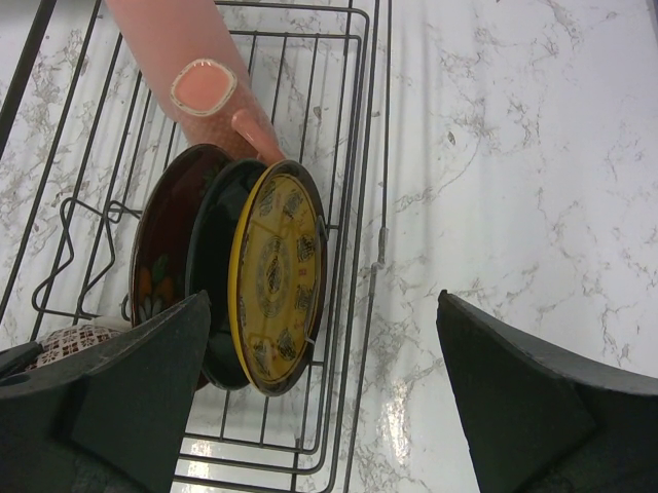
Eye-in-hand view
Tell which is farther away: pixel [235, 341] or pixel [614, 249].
Pixel [614, 249]

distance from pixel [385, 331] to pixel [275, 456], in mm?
~129 mm

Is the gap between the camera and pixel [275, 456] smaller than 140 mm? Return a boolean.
False

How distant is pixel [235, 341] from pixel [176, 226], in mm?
~70 mm

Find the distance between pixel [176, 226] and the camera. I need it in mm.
~219 mm

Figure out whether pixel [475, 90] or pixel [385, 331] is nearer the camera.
Pixel [385, 331]

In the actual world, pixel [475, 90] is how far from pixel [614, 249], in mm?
~188 mm

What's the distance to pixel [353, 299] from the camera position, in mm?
~336 mm

